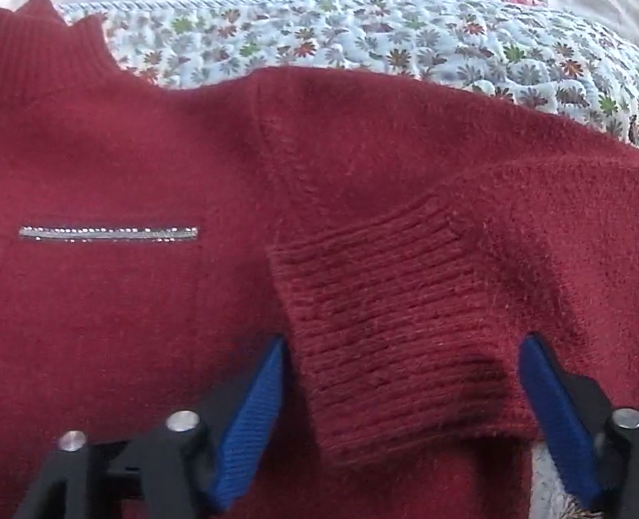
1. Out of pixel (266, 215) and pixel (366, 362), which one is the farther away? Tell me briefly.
Comparing how far pixel (266, 215) and pixel (366, 362) are from the camera, the farther is pixel (266, 215).
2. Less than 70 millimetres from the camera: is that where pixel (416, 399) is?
No.
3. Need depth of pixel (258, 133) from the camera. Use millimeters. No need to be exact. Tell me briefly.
Relative to the camera, pixel (258, 133) sits at a depth of 181 millimetres.
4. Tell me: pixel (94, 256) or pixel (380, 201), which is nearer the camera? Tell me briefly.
Checking pixel (94, 256) against pixel (380, 201), the one with less depth is pixel (94, 256).
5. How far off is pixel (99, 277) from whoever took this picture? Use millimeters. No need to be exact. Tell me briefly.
Relative to the camera, pixel (99, 277) sits at a depth of 131 millimetres.
